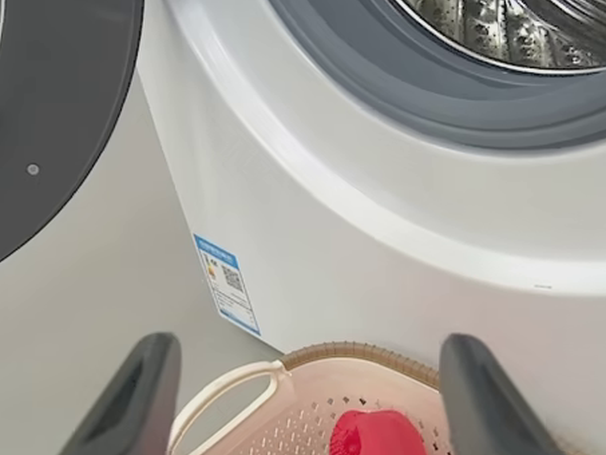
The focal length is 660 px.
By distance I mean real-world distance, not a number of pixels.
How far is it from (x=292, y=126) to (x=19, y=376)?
17.88 inches

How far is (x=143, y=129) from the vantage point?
1132 millimetres

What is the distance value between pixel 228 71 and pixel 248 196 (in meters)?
0.10

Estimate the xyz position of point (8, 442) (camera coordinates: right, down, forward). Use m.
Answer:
(-0.292, 0.213, 0.632)

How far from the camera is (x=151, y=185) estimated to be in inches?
39.85

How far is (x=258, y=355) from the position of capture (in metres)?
0.68

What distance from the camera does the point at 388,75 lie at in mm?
396

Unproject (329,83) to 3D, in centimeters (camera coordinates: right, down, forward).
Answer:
(1.7, -9.3, 42.9)

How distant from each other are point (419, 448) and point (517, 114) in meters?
0.20

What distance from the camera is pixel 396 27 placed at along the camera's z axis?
45.1 centimetres

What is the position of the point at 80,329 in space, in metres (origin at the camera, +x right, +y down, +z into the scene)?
(-0.262, 0.121, 0.759)

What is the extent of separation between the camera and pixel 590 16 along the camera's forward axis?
643 mm

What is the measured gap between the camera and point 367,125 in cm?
42.6

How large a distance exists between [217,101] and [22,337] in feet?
1.46

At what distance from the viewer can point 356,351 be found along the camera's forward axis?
48.2 cm

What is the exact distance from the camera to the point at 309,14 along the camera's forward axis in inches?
16.29

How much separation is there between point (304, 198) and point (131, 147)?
2.269ft
